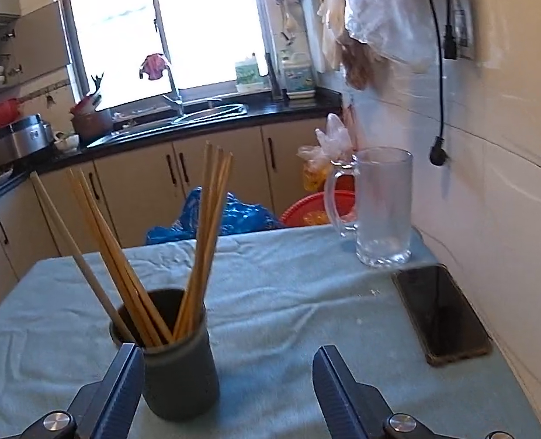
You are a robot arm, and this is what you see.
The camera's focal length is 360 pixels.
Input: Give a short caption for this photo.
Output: Kitchen table in front of a gripper
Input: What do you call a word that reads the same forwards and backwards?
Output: A word that reads the same in both directions is called a palindrome.
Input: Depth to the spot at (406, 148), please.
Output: roughly 33.0 in
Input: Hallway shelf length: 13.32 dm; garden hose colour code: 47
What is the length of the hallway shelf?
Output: The hallway shelf is 13.32 dm long.
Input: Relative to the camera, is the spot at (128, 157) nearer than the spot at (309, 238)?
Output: no
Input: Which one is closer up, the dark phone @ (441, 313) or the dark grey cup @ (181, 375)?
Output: the dark grey cup
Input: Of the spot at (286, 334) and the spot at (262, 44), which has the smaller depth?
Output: the spot at (286, 334)
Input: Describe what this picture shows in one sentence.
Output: A robot gripper faces a table with a blue-grey cover holding a dark cup of chopsticks, a clear glass mug and a dark phone, with a kitchen counter, sink and window behind.
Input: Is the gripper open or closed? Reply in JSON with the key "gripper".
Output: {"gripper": "open"}
